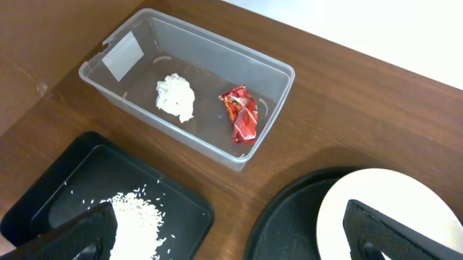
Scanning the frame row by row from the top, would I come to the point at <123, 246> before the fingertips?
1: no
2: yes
1
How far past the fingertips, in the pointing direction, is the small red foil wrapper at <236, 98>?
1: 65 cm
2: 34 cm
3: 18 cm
2
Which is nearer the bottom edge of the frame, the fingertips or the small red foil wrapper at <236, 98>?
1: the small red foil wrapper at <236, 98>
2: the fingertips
2
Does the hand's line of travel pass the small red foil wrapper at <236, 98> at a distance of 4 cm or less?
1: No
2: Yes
1
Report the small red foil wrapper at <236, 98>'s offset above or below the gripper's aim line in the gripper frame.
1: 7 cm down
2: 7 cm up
1
